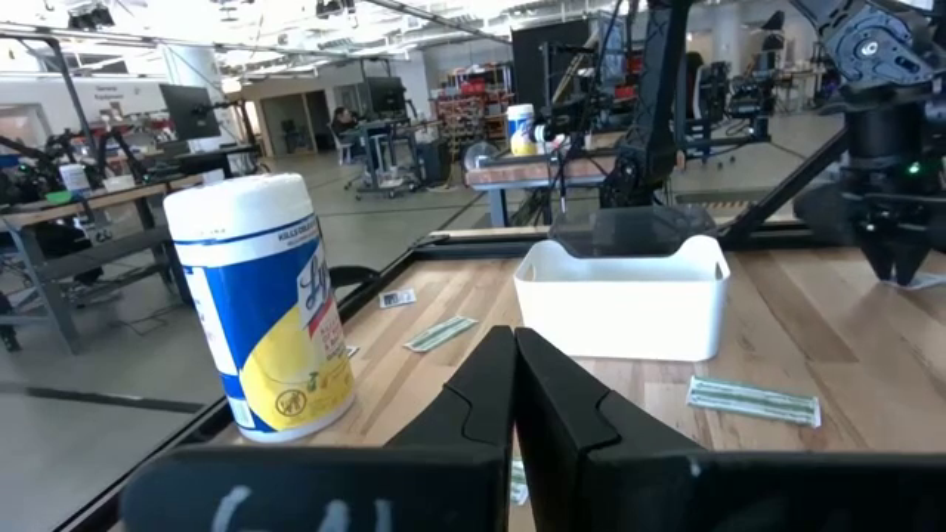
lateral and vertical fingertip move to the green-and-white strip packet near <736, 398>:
Right: 194 millimetres; down: 168 millimetres
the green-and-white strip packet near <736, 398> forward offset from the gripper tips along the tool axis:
223 millimetres
